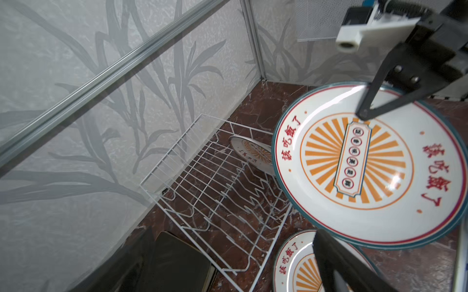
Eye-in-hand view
Query: If the frame stays fixed, which way must the picture move to put the round white ceramic plate near <373, 177> in the centre, left or right?
1) left
2) right
Result: 1) left
Query: To blur out the round white ceramic plate near <373, 177> for privacy, which half of the image can stay sharp, left or right?
1) left
2) right
Result: 1) left
